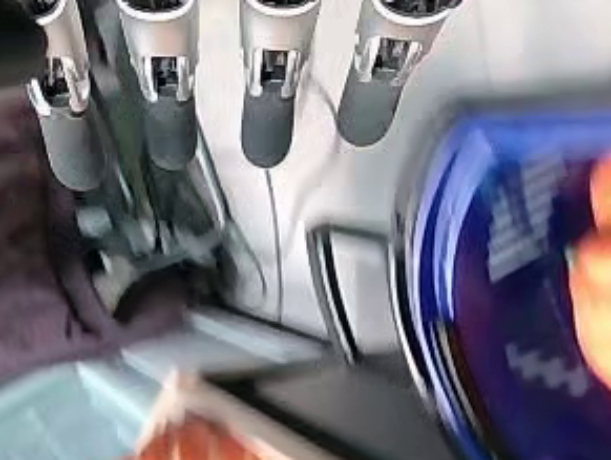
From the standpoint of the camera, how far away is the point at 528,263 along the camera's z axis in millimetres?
506

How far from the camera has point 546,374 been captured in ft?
1.73

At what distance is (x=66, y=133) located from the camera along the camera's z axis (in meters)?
0.20

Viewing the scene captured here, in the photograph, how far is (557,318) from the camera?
52.9 centimetres

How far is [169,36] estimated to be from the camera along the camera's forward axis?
162mm
